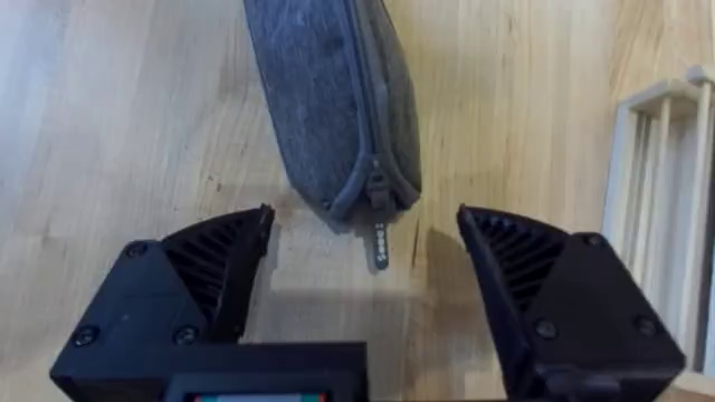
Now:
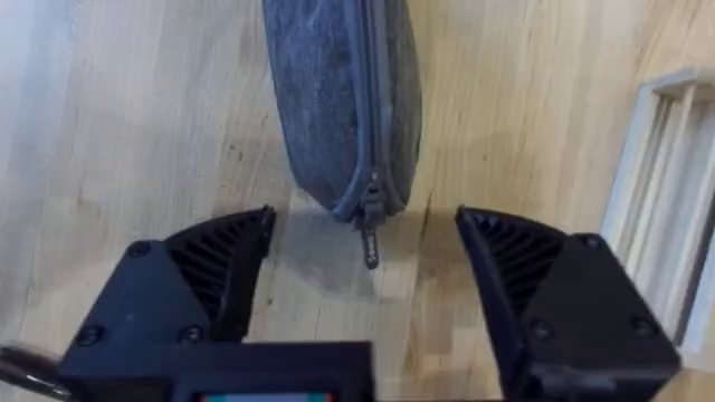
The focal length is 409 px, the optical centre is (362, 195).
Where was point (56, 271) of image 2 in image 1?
[13, 318]
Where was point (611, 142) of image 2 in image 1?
[597, 161]
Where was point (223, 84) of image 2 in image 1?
[202, 116]
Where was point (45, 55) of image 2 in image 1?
[20, 93]
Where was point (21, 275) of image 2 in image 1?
out of view
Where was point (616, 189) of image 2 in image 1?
[608, 208]
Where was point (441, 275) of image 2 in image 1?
[435, 306]
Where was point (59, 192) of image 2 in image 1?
[24, 231]
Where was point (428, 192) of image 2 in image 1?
[415, 218]
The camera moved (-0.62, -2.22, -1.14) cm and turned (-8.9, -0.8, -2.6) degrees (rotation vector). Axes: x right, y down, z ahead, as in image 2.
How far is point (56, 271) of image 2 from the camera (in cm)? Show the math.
Match in image 1: (13, 318)
Lens distortion: small
Corrected for the turn = (13, 318) rotated by (8.9, 0.8, 2.6) degrees = (29, 235)
Parallax in y = 235 - 271 = -36 px
Pixels from centre = 235 - 195 = 40 px
Depth = (focal length × move down - pixels from centre × move ahead) / parallax = (409 × (-2.22) - 40 × (-1.14)) / (-36) = (-907.98 - (-45.6)) / (-36) = -862.38 / (-36) = 24.0 cm
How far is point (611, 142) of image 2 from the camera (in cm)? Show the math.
Match in image 1: (597, 161)
Lens distortion: small
Corrected for the turn = (597, 161) rotated by (8.9, 0.8, 2.6) degrees = (613, 106)
Parallax in y = 106 - 142 = -36 px
Pixels from centre = 106 - 195 = -89 px
Depth = (focal length × move down - pixels from centre × move ahead) / parallax = (409 × (-2.22) - (-89) × (-1.14)) / (-36) = (-907.98 - 101.46) / (-36) = -1009.44 / (-36) = 28.0 cm
